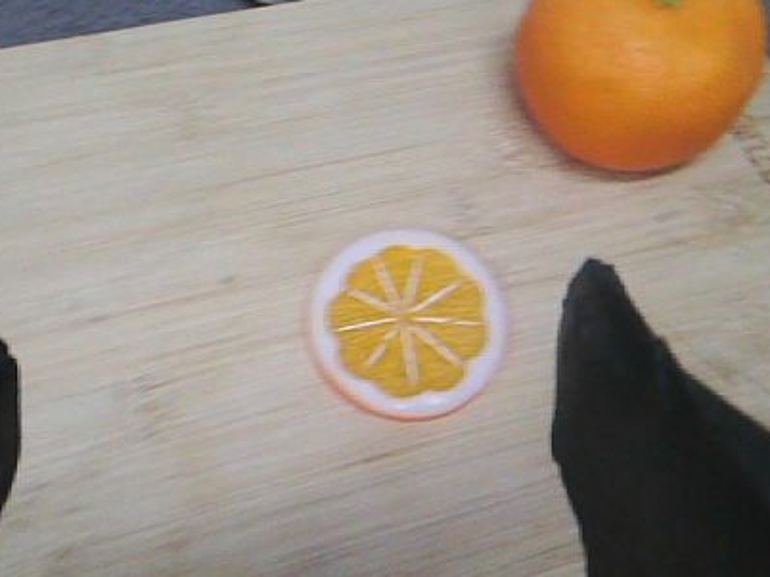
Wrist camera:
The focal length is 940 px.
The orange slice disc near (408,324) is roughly 56mm across.
